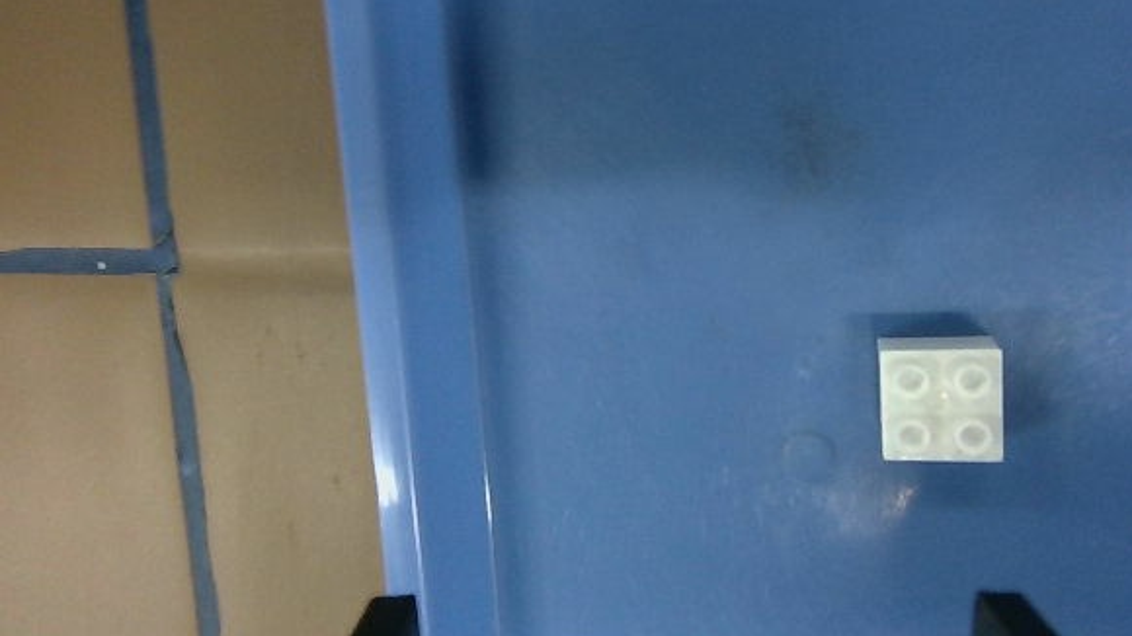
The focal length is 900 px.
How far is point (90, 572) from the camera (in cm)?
35.9
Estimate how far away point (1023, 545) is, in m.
0.27
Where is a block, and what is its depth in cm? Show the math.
Position in the image: (939, 383)
Edges: (940, 339), (942, 462)
Span in pixels = √((942 - 940)² + (462 - 339)²) = 123 px
Physical span ≈ 3.4 cm
Depth = focal length · physical span / span in pixels = 900 · 3.4 / 123 = 24.9 cm
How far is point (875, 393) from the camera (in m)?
0.27
